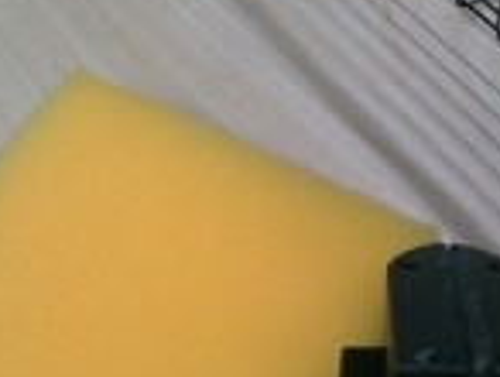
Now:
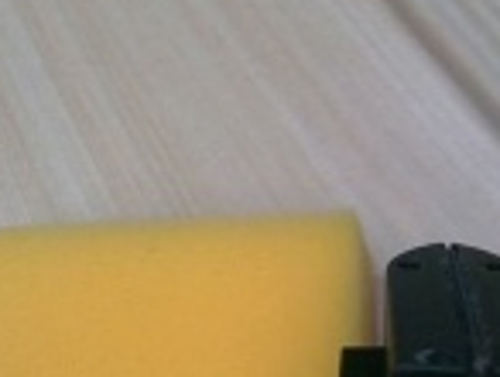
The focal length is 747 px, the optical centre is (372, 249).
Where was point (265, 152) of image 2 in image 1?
[39, 55]
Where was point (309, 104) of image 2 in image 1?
[81, 11]
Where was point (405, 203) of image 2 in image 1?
[166, 86]
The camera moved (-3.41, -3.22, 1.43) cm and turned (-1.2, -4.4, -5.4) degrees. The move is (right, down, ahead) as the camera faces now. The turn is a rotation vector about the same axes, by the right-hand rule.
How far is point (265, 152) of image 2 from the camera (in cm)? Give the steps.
Match in image 1: (39, 55)
Lens distortion: small
With the camera's turn undone = (39, 55) rotated by (1.2, 4.4, 5.4) degrees = (124, 17)
Disparity in x = 124 - 265 = -141 px
Pixels from centre = 124 - 372 = -248 px
Depth = (focal length * move right - pixels from centre * move ahead) / disparity = (747 * (-3.41) - (-248) * 1.43) / (-141) = (-2547.27 - (-354.64)) / (-141) = -2192.63 / (-141) = 15.6 cm
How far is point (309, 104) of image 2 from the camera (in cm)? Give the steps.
Match in image 1: (81, 11)
Lens distortion: small
With the camera's turn undone = (81, 11) rotated by (1.2, 4.4, 5.4) degrees = (167, -23)
Disparity in x = 167 - 309 = -142 px
Pixels from centre = 167 - 372 = -205 px
Depth = (focal length * move right - pixels from centre * move ahead) / disparity = (747 * (-3.41) - (-205) * 1.43) / (-142) = (-2547.27 - (-293.15)) / (-142) = -2254.12 / (-142) = 15.9 cm
